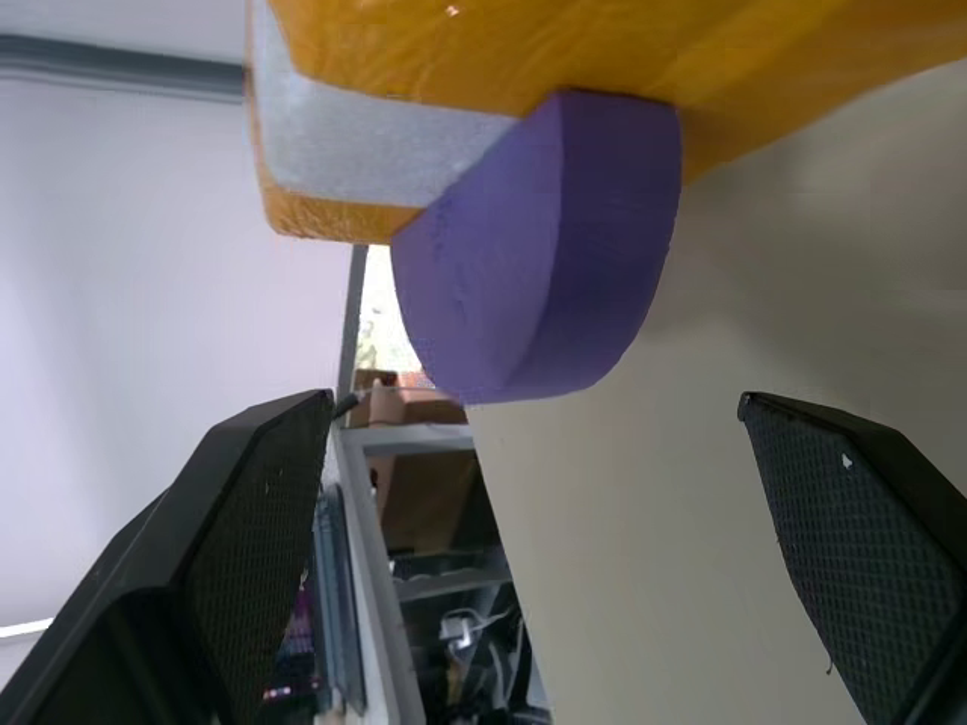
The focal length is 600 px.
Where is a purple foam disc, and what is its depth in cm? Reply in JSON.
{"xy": [544, 251], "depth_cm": 10.1}
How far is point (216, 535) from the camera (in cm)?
6.2
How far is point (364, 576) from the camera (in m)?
0.844
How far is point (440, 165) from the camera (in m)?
0.125
